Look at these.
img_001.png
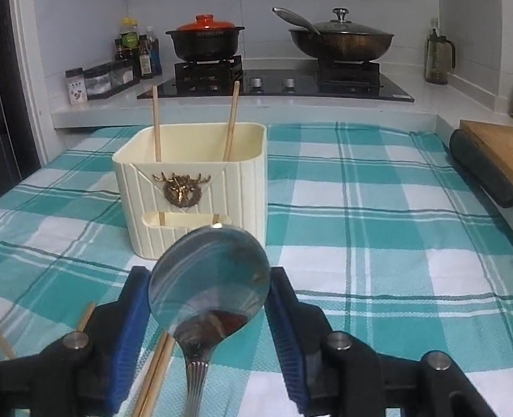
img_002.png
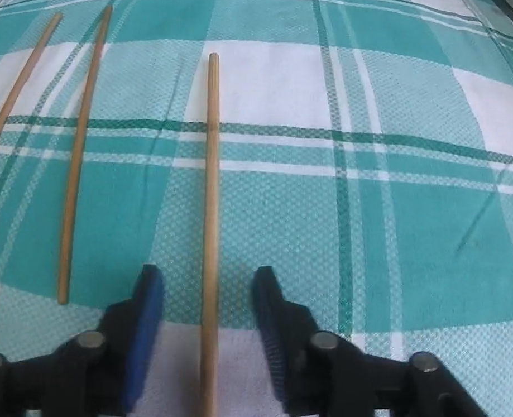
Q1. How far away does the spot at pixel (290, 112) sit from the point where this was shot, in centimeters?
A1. The distance from the camera to the spot at pixel (290, 112) comes out to 17.5 cm.

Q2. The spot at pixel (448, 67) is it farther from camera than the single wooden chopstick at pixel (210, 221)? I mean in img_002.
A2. yep

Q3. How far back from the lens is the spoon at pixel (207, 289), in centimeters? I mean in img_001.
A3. The camera sees the spoon at pixel (207, 289) at a depth of 11.0 cm.

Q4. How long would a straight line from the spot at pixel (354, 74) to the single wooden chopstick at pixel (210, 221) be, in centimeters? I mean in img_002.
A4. Taking depth into account, the spot at pixel (354, 74) and the single wooden chopstick at pixel (210, 221) are 12.8 cm apart.

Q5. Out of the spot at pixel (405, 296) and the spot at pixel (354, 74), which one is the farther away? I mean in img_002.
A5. Looking at the spot at pixel (405, 296) and the spot at pixel (354, 74), the one further back is the spot at pixel (354, 74).

